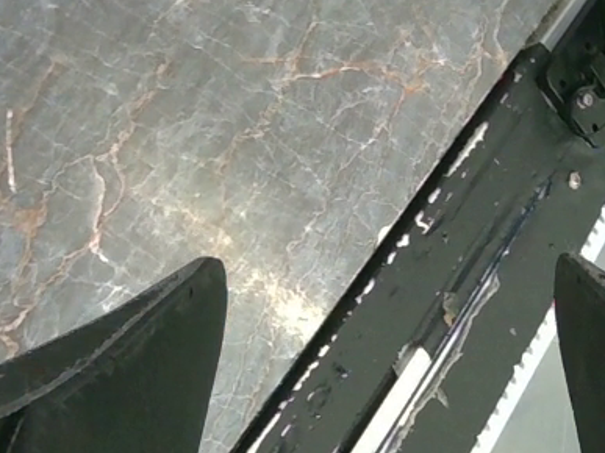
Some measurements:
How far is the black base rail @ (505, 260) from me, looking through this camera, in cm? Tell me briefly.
Along the camera's viewing axis, the black base rail @ (505, 260) is 40.2 cm out.

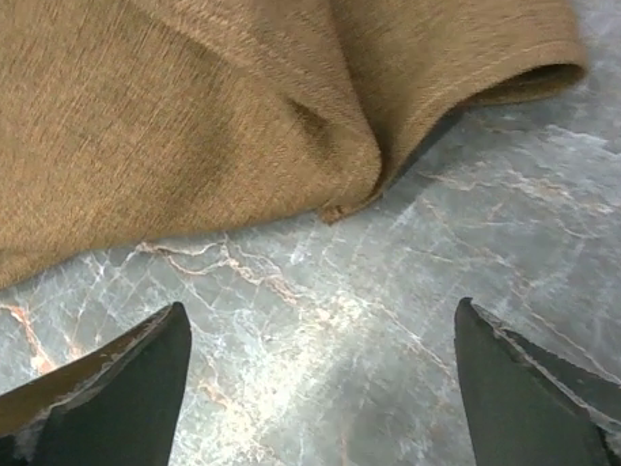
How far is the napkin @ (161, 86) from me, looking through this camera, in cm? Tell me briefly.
Along the camera's viewing axis, the napkin @ (161, 86) is 20.4 cm out.

